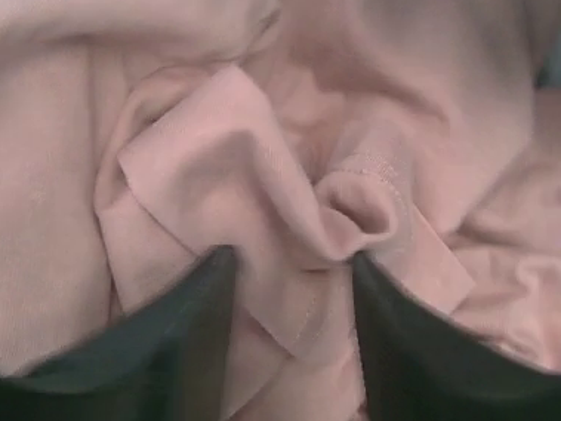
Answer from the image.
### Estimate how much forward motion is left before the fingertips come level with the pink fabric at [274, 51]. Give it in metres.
~0.075 metres.

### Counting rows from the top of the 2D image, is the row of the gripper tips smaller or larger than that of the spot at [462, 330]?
Smaller.

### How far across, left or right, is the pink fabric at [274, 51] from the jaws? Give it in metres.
Left: 0.006 metres.

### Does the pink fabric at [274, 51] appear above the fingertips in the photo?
Yes.

